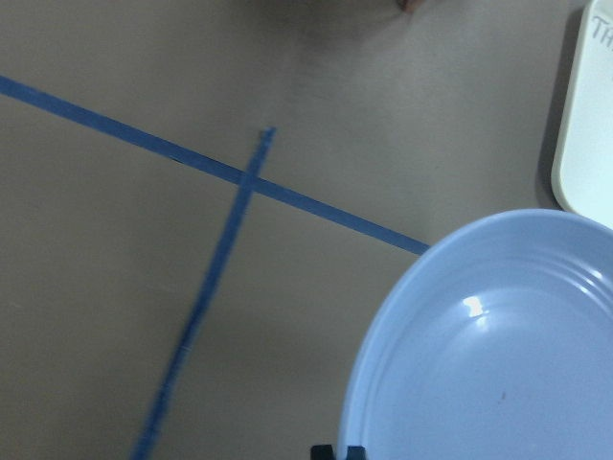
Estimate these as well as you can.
Comparing pixel (38, 109) and pixel (507, 103), the smaller distance from the camera belongs to pixel (38, 109).
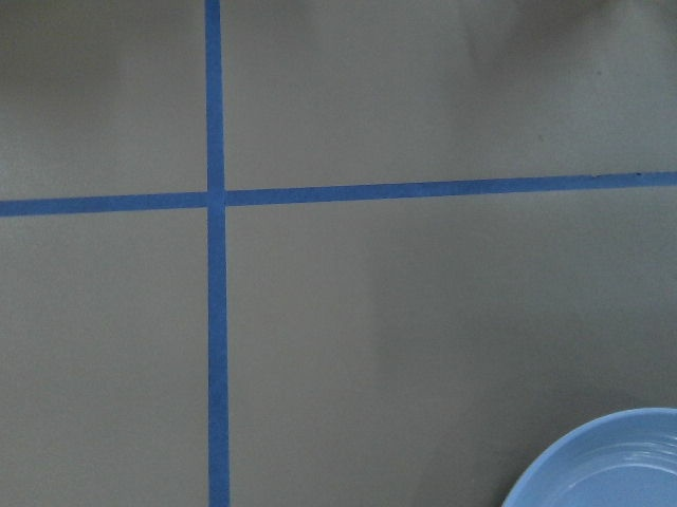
Comparing pixel (195, 85) and pixel (368, 387), the smaller distance from the camera belongs to pixel (368, 387).
